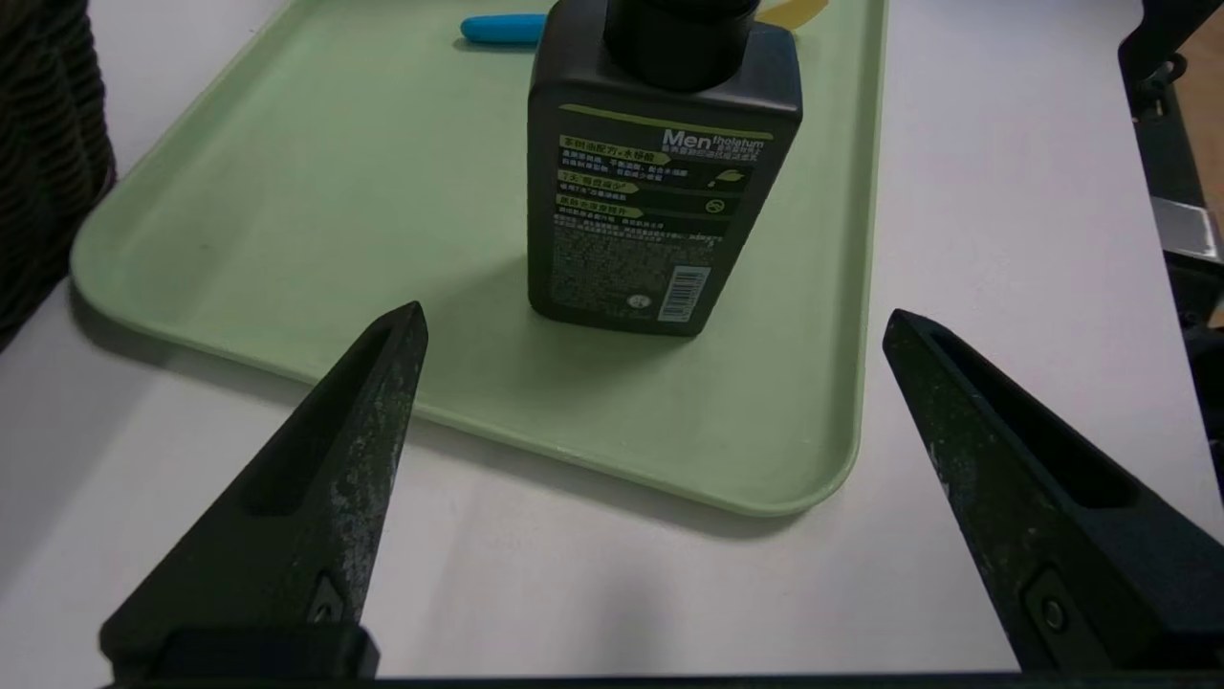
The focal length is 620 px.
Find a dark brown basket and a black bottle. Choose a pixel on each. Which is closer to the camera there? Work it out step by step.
Dark brown basket: at (57, 156), depth ≈ 18.3 cm
Black bottle: at (665, 106), depth ≈ 13.6 cm
Comparison: 13.6 < 18.3
Answer: black bottle
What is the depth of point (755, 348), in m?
0.227
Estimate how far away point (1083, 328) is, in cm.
25.1
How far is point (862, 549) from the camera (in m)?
0.197
